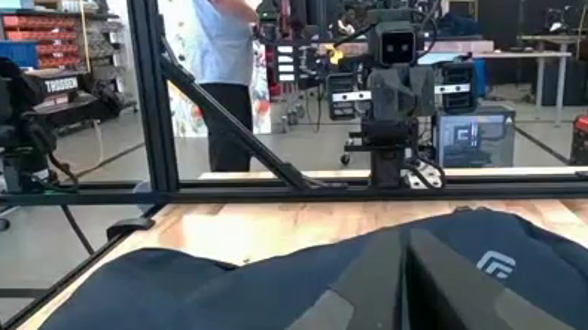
[request] What's the 3D distance pixel [201, 2] to pixel [576, 128]?
(a) 1.389 meters (b) 2.395 meters (c) 0.805 meters
[reply] b
[request] Of pixel [341, 63] and pixel [554, 61], which has the smaller depth?
(a) pixel [554, 61] (b) pixel [341, 63]
[reply] b
[request] distance pixel [487, 228] and pixel [341, 63]
(a) 0.148 meters (b) 0.282 meters (c) 1.034 meters (d) 0.540 meters
[reply] b
[request] At what distance from the camera does pixel [576, 128] appear?
(a) 2.946 meters (b) 4.271 meters
[reply] a
